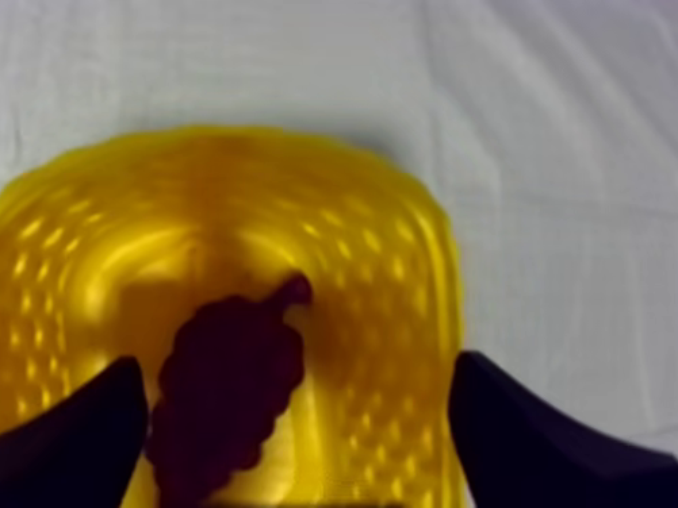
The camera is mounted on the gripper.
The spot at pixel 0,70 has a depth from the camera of 23.7cm.
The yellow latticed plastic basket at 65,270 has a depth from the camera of 21.3cm.
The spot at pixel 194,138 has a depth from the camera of 16.6cm.
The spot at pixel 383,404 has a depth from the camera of 23.8cm.
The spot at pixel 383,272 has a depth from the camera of 23.0cm.
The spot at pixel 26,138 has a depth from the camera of 24.1cm.
